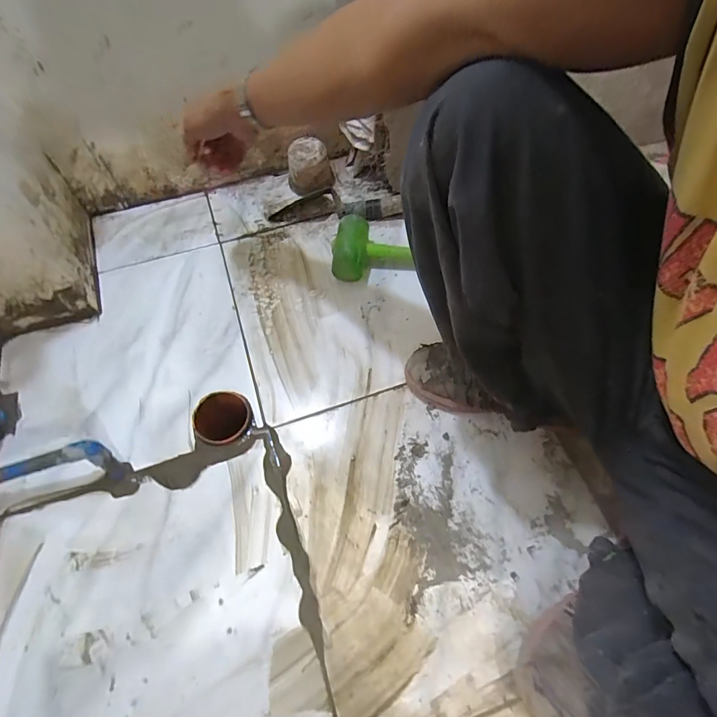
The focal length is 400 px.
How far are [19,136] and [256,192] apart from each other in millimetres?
370

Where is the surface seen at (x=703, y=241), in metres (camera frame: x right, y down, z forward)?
(0.215, -0.073, 0.251)

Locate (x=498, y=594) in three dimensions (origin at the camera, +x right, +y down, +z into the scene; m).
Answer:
(0.173, 0.293, 0.501)

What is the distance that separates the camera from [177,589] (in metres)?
0.51

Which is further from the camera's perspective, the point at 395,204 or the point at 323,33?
the point at 395,204

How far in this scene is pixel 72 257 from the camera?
26.50 inches

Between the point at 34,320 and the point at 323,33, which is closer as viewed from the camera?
the point at 323,33

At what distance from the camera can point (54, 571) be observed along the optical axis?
20.50 inches

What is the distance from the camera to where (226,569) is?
52.3 cm

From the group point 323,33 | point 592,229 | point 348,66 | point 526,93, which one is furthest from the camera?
point 348,66

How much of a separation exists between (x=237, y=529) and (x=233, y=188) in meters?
0.64

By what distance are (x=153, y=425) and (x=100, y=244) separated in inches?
15.76

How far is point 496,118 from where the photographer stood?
25.4 centimetres

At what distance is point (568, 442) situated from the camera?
583 millimetres

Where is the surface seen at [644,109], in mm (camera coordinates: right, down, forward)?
(535, -466, 754)

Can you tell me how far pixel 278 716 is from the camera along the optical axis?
45.2cm

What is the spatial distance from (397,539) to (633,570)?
25.9cm

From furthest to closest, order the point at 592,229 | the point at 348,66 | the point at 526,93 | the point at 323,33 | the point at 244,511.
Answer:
the point at 244,511 > the point at 348,66 > the point at 323,33 > the point at 592,229 > the point at 526,93

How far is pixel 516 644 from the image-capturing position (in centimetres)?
47.4

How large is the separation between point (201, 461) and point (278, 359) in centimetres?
19.3

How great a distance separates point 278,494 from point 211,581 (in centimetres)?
13.1

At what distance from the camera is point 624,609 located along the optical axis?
1.158 ft
